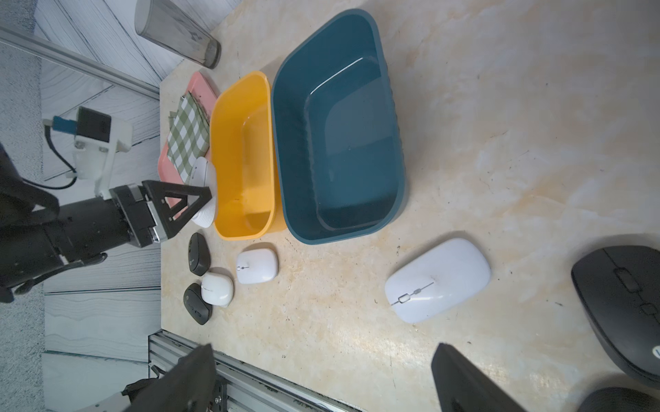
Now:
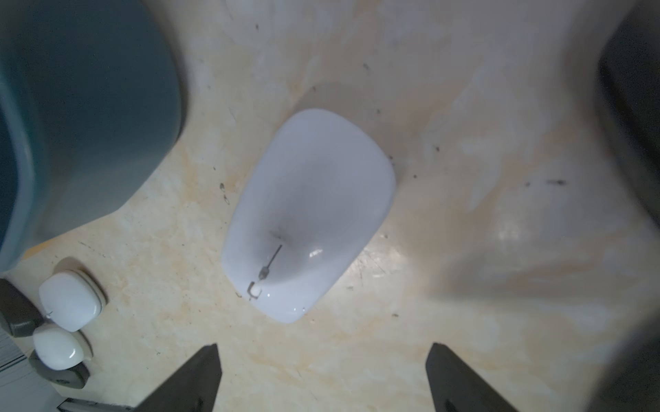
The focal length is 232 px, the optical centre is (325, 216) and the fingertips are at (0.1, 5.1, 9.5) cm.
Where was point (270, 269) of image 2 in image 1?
[422, 290]
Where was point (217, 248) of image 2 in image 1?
[377, 273]
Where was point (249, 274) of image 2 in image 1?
[407, 289]
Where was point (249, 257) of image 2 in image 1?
[412, 282]
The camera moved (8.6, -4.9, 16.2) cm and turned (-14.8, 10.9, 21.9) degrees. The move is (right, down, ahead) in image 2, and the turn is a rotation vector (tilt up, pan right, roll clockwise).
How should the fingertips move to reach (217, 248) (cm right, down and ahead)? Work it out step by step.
Match in image 1: (377, 273)
Lens distortion: small
Corrected for the turn = (377, 273) rotated by (14.8, -10.9, -21.9) degrees = (338, 198)
Parallax in x = 338 − 217 = 121 px
Pixels from centre = 338 − 325 = 13 px
Depth = (focal length × move right − pixels from centre × move ahead) / parallax = (232 × 8.6 − 13 × 16.2) / 121 = (1995.2 − 210.6) / 121 = 1784.6 / 121 = 14.7 cm
Right of the camera = (x − centre x) × depth / focal length = (217 − 325) × 14.7 / 232 = -6.8 cm
Down from the camera = (y − centre y) × depth / focal length = (248 − 216) × 14.7 / 232 = 2.0 cm
From the fingertips = (right, down, depth) − fingertips = (-6.8, 2.0, 14.7) − (0.1, 5.1, 9.5) = (-6.9, -3.1, 5.2) cm
Would closing now pinch that exact spot? no
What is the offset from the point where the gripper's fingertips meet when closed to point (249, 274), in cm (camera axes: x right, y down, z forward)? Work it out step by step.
Match in image 1: (407, 289)
Lens distortion: small
Corrected for the turn = (407, 289) rotated by (14.8, -10.9, -21.9) degrees = (367, 201)
Parallax in x = 367 − 249 = 118 px
Pixels from centre = 367 − 325 = 42 px
Depth = (focal length × move right − pixels from centre × move ahead) / parallax = (232 × 8.6 − 42 × 16.2) / 118 = (1995.2 − 680.4) / 118 = 1314.8 / 118 = 11.1 cm
Right of the camera ≈ -3.7 cm
Down from the camera ≈ 2.6 cm
From the fingertips = (right, down, depth) − fingertips = (-3.7, 2.6, 11.1) − (0.1, 5.1, 9.5) = (-3.8, -2.5, 1.6) cm
Would closing now pinch that exact spot? no
